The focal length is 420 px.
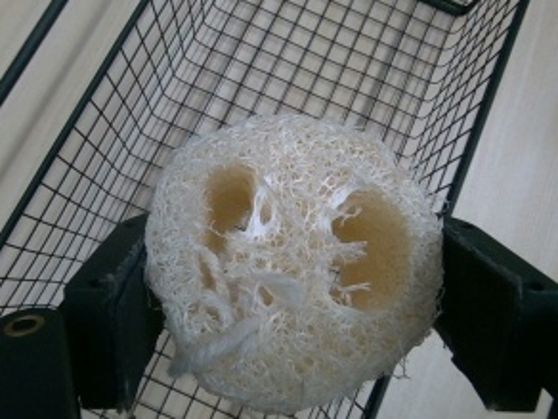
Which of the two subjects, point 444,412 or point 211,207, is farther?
point 444,412

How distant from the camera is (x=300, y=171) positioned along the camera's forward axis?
0.08 meters

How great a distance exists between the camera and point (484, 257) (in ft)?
0.26

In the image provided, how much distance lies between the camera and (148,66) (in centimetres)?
24.1

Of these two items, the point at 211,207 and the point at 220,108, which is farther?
the point at 220,108

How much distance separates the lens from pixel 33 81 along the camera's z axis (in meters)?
0.23

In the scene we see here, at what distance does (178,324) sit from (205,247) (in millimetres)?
15

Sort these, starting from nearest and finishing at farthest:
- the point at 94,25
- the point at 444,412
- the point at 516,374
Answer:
the point at 516,374
the point at 444,412
the point at 94,25

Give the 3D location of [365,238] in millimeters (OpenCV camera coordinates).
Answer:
(18, 6, 88)

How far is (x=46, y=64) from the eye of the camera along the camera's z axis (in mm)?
237

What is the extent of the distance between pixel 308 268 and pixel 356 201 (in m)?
0.02

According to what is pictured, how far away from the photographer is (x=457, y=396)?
0.745 feet

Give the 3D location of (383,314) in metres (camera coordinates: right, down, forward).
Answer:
(0.020, 0.020, 0.080)

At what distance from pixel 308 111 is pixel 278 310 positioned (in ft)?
0.62

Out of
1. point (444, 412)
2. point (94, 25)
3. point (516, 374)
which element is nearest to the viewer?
point (516, 374)

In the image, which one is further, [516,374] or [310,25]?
[310,25]

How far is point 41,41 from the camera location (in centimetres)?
11.8

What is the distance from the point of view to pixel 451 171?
0.25 metres

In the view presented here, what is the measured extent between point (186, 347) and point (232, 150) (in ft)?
0.13

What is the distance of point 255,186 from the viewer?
0.271 feet

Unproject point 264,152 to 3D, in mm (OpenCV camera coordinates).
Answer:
(-3, -12, 84)

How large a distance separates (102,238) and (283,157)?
0.557 feet

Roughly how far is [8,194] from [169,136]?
9.4 centimetres
